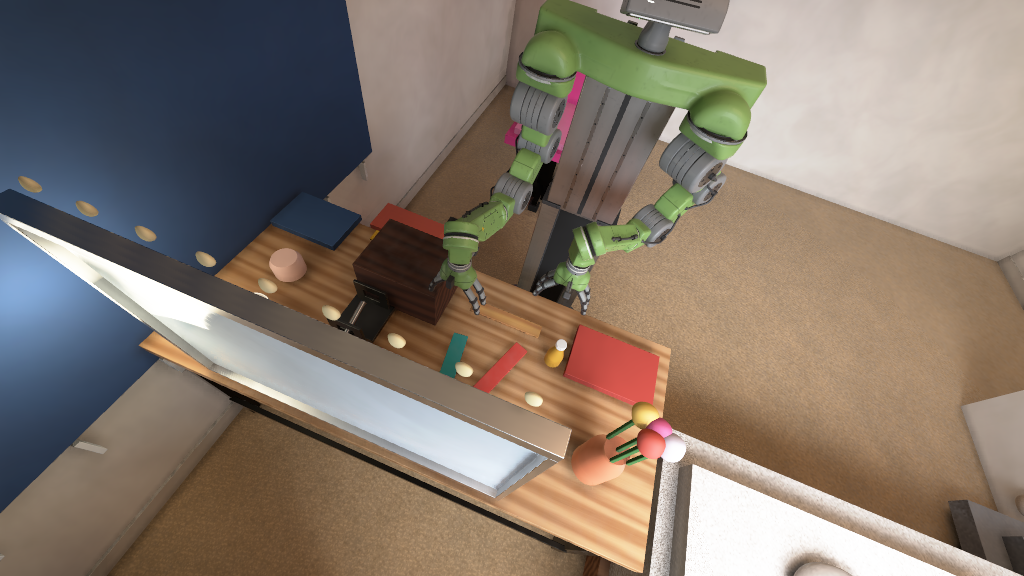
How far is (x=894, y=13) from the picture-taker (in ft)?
7.86

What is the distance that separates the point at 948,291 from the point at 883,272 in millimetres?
533

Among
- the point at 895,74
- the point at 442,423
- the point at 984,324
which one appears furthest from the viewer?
the point at 984,324

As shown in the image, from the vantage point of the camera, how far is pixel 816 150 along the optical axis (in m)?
3.13

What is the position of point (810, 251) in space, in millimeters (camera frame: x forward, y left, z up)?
(2972, -2367, 289)

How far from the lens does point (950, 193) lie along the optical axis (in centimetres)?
302.9

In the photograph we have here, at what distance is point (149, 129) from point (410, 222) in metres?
1.14

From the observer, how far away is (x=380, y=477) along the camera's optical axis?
5.435 ft

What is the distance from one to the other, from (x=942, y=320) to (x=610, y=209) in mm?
3263

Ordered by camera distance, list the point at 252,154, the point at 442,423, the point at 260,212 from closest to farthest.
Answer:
the point at 442,423 < the point at 252,154 < the point at 260,212

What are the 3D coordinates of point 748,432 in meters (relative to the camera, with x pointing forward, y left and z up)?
(2.045, -1.291, -0.789)

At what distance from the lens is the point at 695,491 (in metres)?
1.22

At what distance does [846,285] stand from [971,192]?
135.9 centimetres

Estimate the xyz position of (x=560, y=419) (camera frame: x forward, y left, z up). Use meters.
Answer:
(1.169, -0.151, -0.410)

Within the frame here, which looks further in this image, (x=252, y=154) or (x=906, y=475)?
(x=906, y=475)

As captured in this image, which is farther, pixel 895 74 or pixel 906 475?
pixel 895 74

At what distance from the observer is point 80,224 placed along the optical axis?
552 mm

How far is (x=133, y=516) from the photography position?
54.33 inches

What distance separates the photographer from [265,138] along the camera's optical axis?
1.24 meters

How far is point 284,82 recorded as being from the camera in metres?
1.22

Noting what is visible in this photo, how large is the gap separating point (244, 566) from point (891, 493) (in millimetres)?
3076

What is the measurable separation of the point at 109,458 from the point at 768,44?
13.786 feet
